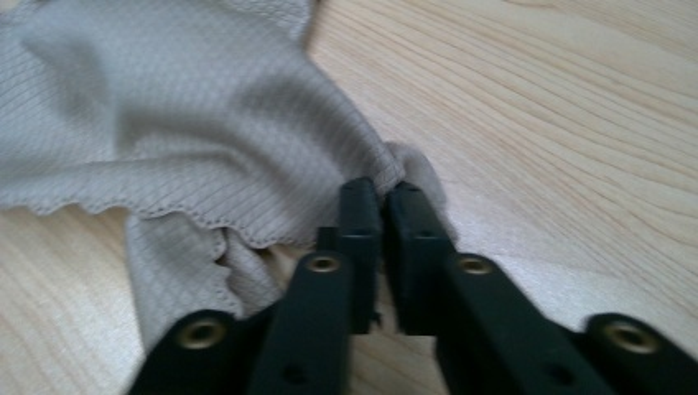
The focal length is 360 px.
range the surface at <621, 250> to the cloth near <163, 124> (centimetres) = 14
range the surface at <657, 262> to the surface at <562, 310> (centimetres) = 4
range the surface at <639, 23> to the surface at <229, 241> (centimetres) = 18
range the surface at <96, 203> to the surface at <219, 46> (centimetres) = 5
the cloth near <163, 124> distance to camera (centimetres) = 10
